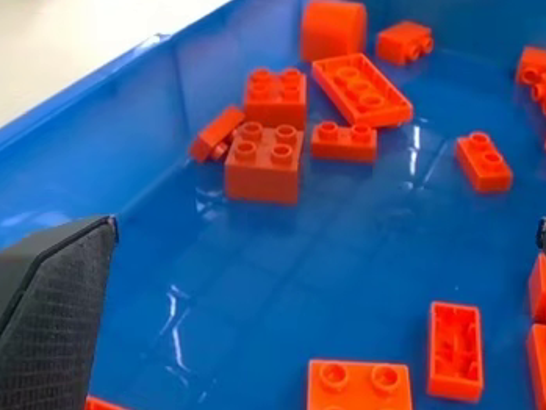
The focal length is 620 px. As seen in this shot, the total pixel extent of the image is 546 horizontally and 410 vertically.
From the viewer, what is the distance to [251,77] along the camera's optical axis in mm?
310

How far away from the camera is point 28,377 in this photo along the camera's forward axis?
0.069 m

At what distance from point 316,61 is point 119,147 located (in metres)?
0.131

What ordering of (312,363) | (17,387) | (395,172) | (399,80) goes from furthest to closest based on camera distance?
1. (399,80)
2. (395,172)
3. (312,363)
4. (17,387)

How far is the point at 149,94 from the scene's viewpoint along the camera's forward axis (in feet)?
0.838

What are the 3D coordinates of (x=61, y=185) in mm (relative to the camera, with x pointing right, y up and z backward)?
(-78, 7, -225)

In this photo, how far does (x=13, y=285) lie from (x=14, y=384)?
0.039 ft

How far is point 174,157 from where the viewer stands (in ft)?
0.922

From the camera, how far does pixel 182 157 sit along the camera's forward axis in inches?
11.23

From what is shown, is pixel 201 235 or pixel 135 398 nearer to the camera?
pixel 135 398

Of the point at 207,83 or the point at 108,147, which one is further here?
the point at 207,83

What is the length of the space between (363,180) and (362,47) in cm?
12.2

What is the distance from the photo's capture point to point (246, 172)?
0.259m

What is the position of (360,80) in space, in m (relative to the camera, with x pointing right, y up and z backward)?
(0.046, 0.066, -0.324)

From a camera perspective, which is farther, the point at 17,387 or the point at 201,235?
the point at 201,235

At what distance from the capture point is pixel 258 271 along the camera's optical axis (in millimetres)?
236

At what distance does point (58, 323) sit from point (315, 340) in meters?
0.141

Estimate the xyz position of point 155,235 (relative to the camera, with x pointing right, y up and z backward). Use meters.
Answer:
(-0.048, -0.012, -0.251)

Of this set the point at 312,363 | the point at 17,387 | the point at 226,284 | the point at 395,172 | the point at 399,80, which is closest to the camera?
the point at 17,387

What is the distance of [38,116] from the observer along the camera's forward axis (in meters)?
0.210

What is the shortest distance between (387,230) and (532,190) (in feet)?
0.233

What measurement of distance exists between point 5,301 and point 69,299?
1.4 cm

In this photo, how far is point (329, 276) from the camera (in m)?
0.233
